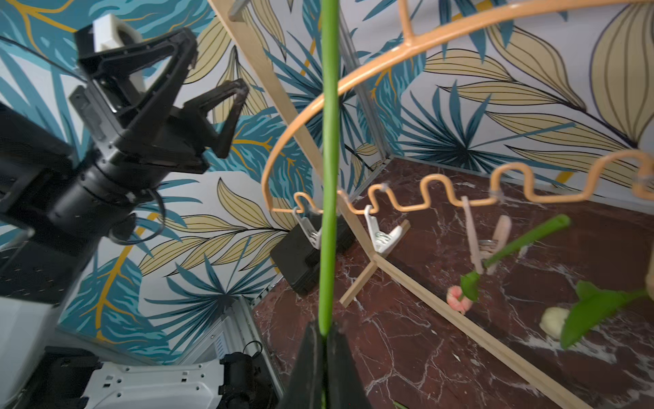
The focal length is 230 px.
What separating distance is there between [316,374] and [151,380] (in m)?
0.465

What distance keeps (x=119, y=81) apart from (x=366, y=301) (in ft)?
1.846

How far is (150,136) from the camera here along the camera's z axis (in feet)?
0.570

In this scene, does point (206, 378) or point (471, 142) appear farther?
point (471, 142)

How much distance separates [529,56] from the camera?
1.400ft

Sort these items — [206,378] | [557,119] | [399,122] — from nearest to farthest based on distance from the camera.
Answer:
[206,378], [557,119], [399,122]

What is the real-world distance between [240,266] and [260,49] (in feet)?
2.003

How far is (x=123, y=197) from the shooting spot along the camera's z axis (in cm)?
21.5

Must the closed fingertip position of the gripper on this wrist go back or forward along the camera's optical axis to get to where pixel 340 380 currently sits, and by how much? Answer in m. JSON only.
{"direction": "back", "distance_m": 0.031}

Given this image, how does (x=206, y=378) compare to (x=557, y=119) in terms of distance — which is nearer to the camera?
(x=206, y=378)

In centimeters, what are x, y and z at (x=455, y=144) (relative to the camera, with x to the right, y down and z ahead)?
(39.3, -15.5, 67.0)

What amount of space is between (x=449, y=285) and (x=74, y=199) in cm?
59.9

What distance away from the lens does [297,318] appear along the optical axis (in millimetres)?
621

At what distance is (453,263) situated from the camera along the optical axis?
52.1cm

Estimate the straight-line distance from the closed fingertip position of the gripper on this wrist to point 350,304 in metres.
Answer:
0.521

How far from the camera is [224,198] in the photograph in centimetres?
65.3

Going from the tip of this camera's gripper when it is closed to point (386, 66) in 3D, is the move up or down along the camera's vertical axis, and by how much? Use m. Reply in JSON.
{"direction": "up", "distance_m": 0.128}

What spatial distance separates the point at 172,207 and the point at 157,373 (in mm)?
345

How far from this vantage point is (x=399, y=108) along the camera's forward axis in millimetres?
739

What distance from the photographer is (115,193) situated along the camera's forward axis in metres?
0.208

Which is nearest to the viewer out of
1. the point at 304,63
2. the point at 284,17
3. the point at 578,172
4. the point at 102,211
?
the point at 102,211

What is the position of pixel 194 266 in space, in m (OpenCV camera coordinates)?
(-0.368, 0.176, 0.666)

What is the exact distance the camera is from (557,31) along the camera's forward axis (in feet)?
1.253

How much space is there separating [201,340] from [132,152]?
29.79 inches

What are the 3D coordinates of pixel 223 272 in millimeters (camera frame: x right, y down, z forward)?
(-306, 207, 719)

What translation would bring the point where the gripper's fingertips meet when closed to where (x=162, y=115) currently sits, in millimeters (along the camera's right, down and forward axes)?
(-119, -111, 76)

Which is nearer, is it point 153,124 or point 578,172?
point 153,124
